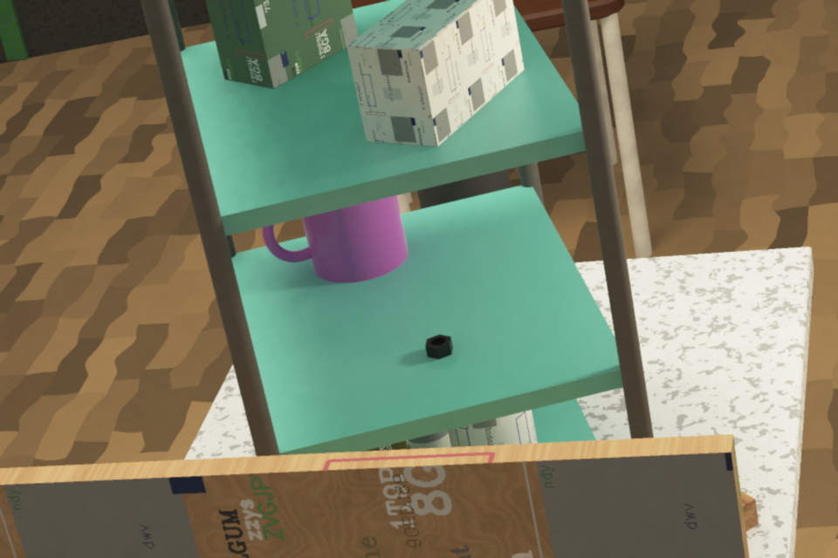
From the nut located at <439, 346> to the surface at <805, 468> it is 1.4 metres.
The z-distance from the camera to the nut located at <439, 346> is 1.7 metres.
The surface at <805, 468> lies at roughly 2.9 metres from the camera.
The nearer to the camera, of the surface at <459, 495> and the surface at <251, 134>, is the surface at <459, 495>.
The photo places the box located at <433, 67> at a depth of 1.5 metres.
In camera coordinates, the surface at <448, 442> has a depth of 1.9 metres.
